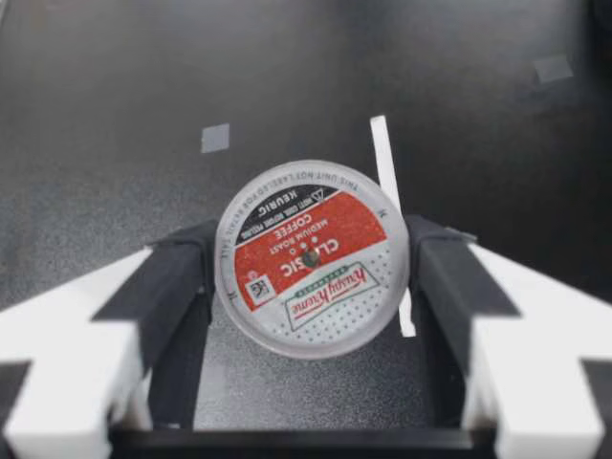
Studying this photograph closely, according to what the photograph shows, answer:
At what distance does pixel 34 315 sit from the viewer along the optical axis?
75 mm

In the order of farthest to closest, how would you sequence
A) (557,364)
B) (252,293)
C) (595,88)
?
(595,88) → (252,293) → (557,364)

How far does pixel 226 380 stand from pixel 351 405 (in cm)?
6.6

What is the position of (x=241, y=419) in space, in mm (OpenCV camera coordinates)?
(-30, 89, 298)

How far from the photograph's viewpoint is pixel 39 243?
39.2 cm

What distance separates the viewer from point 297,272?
0.387 ft

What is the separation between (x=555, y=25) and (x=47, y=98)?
366 millimetres

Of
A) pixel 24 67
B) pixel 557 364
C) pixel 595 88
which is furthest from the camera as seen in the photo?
pixel 24 67

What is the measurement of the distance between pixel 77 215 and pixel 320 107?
0.173 metres

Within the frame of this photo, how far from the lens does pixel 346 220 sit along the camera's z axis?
0.118 m

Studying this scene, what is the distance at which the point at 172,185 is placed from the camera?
391mm

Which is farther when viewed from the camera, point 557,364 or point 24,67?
point 24,67

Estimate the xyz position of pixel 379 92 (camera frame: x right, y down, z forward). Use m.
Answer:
(0.048, -0.093, 0.389)

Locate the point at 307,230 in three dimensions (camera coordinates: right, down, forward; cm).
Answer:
(0.1, -0.1, 11.9)

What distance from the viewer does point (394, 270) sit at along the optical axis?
0.115 metres

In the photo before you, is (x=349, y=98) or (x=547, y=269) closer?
(x=547, y=269)

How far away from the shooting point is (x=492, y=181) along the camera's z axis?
0.334 meters

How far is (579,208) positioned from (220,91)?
0.804 feet

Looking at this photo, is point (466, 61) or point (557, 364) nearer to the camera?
point (557, 364)

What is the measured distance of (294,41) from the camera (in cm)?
43.4

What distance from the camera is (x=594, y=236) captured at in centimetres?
30.4

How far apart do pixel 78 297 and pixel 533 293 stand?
0.059 m
